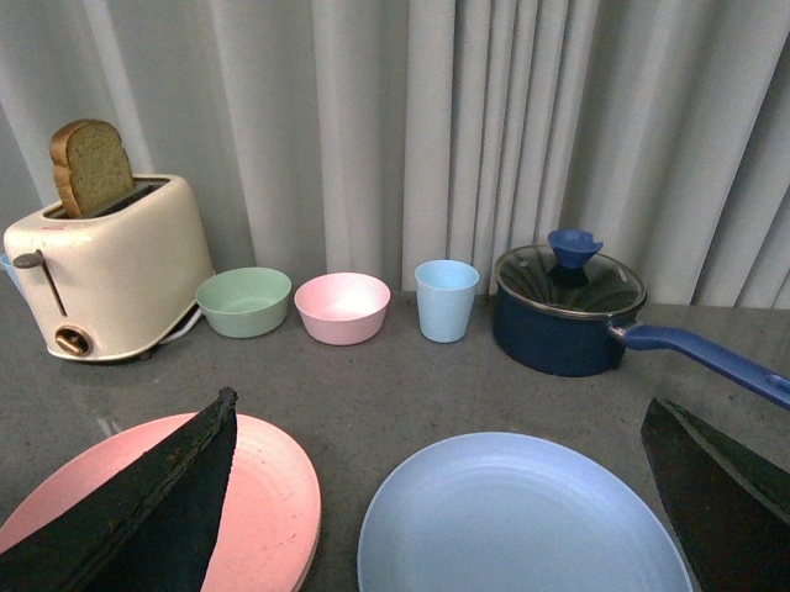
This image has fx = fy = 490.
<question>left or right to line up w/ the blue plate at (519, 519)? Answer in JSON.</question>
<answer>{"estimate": "right"}</answer>
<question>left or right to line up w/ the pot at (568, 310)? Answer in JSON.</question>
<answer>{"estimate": "right"}</answer>
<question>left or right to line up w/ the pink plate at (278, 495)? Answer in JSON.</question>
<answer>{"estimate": "left"}</answer>
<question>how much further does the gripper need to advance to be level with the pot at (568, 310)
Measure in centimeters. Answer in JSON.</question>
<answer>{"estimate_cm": 35.9}</answer>
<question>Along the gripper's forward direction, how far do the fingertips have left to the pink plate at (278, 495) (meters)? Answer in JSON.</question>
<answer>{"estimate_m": 0.183}</answer>
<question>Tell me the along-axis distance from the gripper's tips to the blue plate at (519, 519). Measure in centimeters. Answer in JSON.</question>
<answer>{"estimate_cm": 17.1}</answer>
